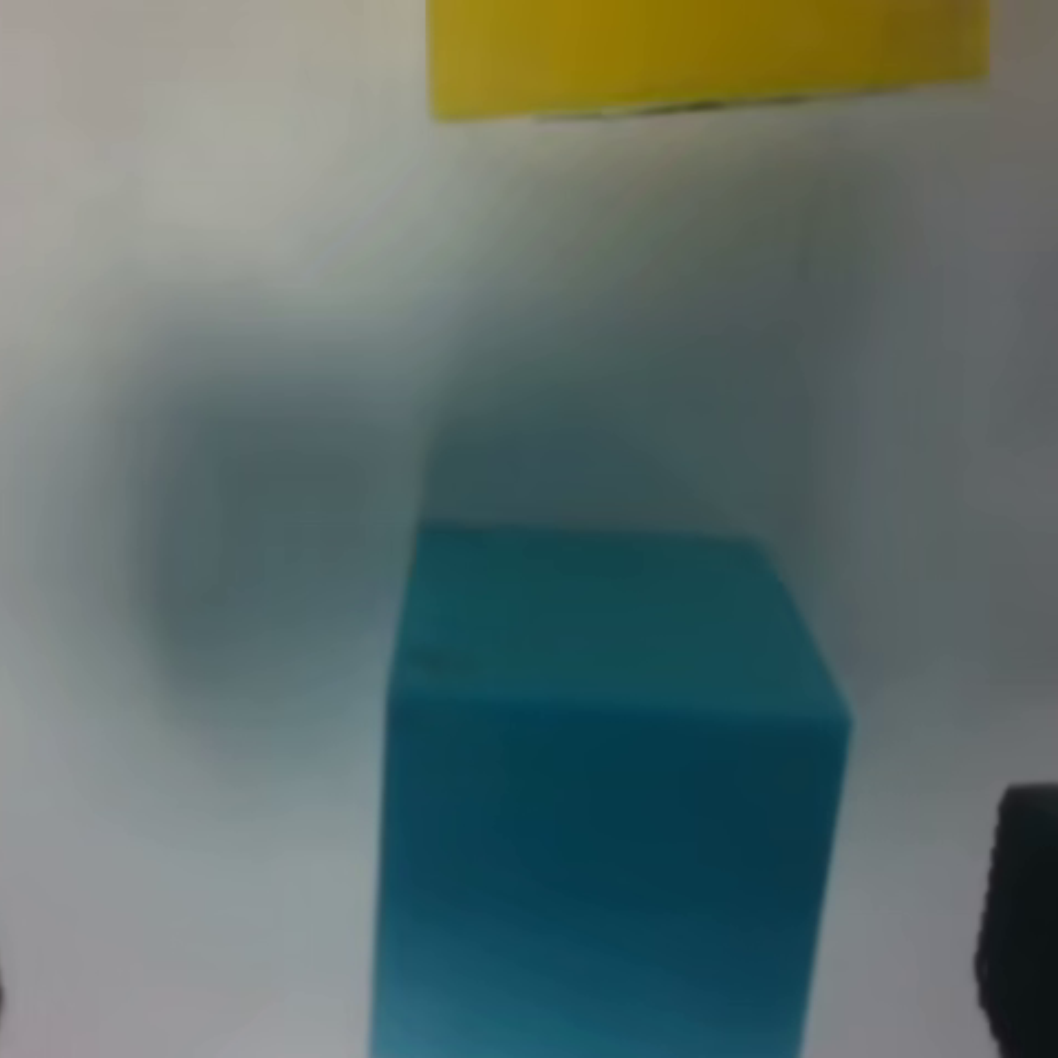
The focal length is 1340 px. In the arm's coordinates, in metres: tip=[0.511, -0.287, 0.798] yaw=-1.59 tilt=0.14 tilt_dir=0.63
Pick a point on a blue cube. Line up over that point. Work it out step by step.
Blue cube: at (602, 772)
Where the gripper would land: (457, 864)
Offset right in the image ≈ 0.013 m
Offset up in the image ≈ 0.011 m
Image right, in the arm's axes = (cos(yaw), sin(yaw)) = (cos(-1.59), sin(-1.59)) = (-0.019, -1.000)
Image up, in the arm's axes = (-sin(yaw), cos(yaw)) = (1.000, -0.019)
Move = offset right × image right + offset up × image up = 0.013 × (-0.019, -1.000) + 0.011 × (1.000, -0.019) = (0.011, -0.013) m
Goal = tip + move = (0.511, -0.287) + (0.011, -0.013) = (0.522, -0.300) m
Distance to move = √(0.011² + (-0.013)²) = 0.017 m
Already lined up (within 0.02 m)? 0.017 < 0.02, so yes
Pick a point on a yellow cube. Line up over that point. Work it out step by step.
Yellow cube: at (708, 47)
Where the gripper would land: (457, 864)
Offset right in the image ≈ 0.018 m
Offset up in the image ≈ 0.069 m
Image right, in the arm's axes = (cos(yaw), sin(yaw)) = (cos(-1.59), sin(-1.59)) = (-0.019, -1.000)
Image up, in the arm's axes = (-sin(yaw), cos(yaw)) = (1.000, -0.019)
Move = offset right × image right + offset up × image up = 0.018 × (-0.019, -1.000) + 0.069 × (1.000, -0.019) = (0.069, -0.019) m
Goal = tip + move = (0.511, -0.287) + (0.069, -0.019) = (0.580, -0.306) m
Distance to move = √(0.069² + (-0.019)²) = 0.072 m
Already lined up (within 0.02 m)? 0.072 ≥ 0.02, so no
